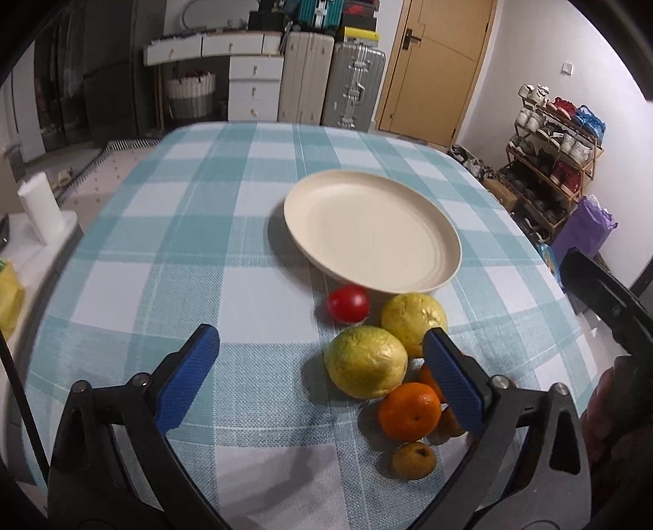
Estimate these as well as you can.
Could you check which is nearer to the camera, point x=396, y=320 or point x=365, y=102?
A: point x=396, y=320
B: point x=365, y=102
A
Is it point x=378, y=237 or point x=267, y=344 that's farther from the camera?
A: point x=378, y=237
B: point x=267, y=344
A
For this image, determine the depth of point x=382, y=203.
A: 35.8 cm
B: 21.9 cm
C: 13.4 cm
A
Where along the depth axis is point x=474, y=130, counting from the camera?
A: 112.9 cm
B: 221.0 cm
B
